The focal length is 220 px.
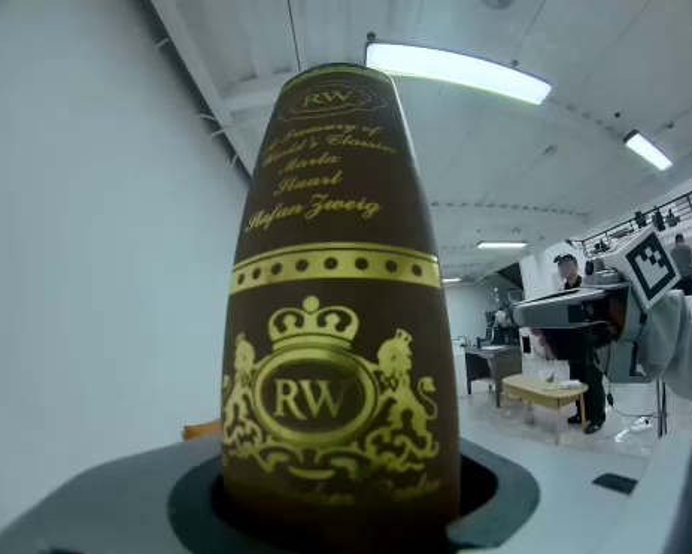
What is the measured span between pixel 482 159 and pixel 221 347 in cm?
305.3

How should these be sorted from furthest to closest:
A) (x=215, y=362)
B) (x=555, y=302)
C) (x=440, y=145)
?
1. (x=440, y=145)
2. (x=215, y=362)
3. (x=555, y=302)

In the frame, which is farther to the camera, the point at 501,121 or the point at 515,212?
the point at 515,212

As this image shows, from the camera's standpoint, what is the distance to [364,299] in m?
0.080

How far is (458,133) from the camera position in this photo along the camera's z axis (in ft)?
6.172

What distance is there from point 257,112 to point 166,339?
5.330 ft

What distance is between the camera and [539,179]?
238.6 cm

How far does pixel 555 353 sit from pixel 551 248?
5849 mm

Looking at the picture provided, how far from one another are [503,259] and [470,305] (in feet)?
4.571

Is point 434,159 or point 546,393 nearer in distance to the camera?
point 546,393

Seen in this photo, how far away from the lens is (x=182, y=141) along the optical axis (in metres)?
1.134

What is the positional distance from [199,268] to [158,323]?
47.3 centimetres

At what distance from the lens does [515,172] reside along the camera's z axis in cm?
232.2

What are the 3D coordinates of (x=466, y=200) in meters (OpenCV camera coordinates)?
(1.713, -1.140, 3.000)

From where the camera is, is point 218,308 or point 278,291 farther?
point 218,308

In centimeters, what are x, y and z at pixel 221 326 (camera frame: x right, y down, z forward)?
(-85.1, 31.7, 140.7)

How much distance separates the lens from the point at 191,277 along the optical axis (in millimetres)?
1181

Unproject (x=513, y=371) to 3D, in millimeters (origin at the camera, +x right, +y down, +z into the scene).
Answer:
(2155, 1151, 2304)

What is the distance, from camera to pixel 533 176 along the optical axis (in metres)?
2.344

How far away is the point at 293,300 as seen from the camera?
8.1cm

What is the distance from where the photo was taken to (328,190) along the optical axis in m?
0.097

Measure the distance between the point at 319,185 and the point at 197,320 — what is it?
1.389 m

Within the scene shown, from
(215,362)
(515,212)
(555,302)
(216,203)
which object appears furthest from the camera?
(515,212)
